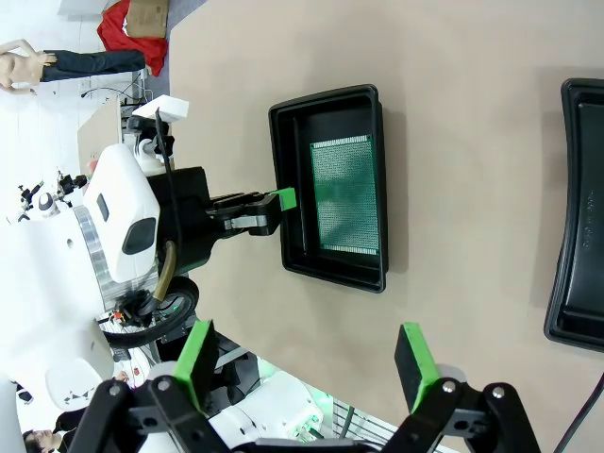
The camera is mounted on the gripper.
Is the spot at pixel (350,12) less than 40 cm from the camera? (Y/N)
Y
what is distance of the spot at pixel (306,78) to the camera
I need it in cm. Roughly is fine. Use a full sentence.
The spot at pixel (306,78) appears at a camera distance of 35 cm.
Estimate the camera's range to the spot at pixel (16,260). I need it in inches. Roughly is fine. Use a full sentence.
From the lens, the spot at pixel (16,260) is about 6 in away.
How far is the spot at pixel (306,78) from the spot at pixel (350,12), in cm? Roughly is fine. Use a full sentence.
The direct distance between the spot at pixel (306,78) and the spot at pixel (350,12) works out to 9 cm.
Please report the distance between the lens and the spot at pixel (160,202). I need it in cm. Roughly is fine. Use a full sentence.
The camera sees the spot at pixel (160,202) at a depth of 23 cm.
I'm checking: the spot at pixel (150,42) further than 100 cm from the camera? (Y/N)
Y
